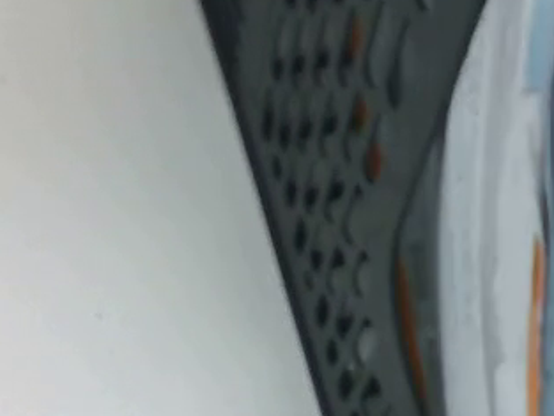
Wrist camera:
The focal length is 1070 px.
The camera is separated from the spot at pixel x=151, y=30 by 40.9 cm.
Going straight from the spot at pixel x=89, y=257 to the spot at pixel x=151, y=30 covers 8.8 cm.
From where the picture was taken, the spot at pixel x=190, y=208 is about 39.8 cm away.
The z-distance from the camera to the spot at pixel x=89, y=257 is 38.5 cm.
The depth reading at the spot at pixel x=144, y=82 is 40.4 cm.
